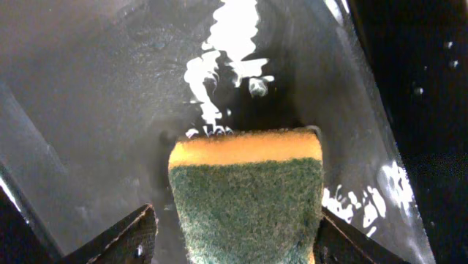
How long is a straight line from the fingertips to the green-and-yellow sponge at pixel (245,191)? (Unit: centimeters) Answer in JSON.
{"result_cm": 2.0}
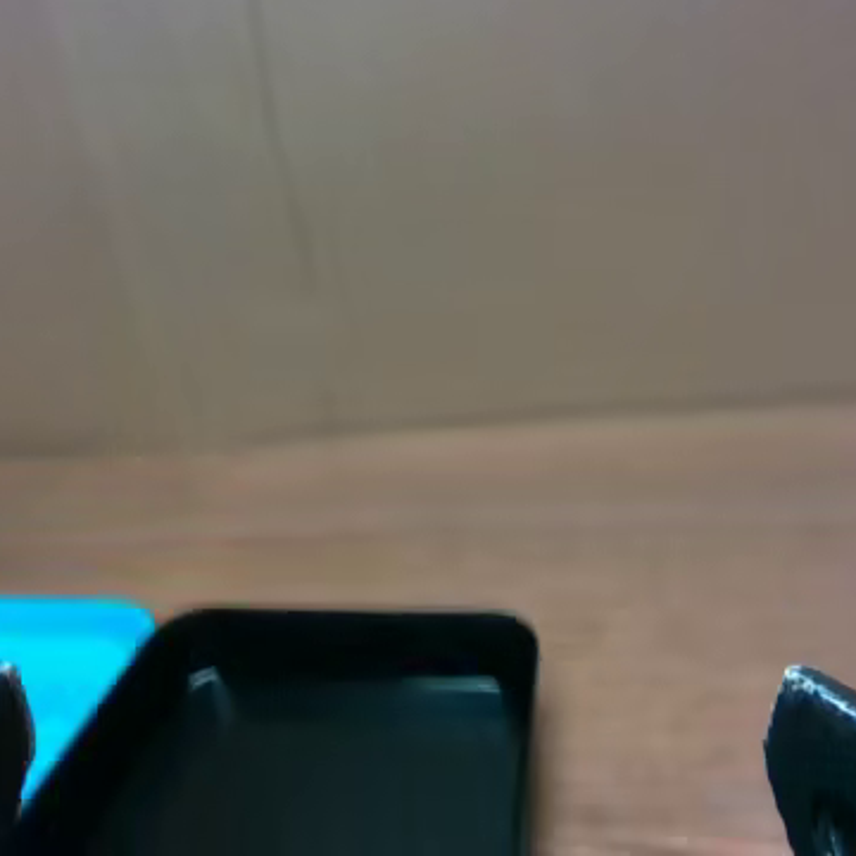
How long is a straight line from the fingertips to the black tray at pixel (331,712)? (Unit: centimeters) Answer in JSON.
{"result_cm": 28.7}
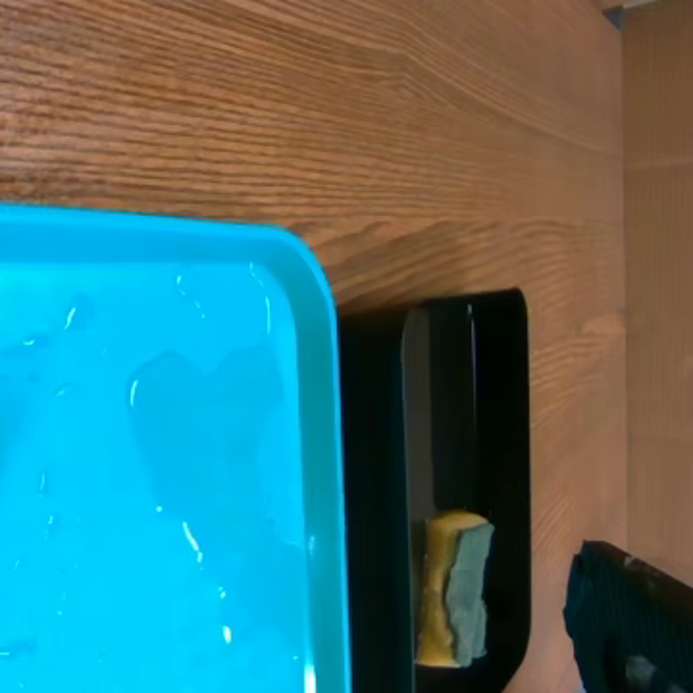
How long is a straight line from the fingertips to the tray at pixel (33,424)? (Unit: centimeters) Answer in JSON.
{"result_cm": 12.8}
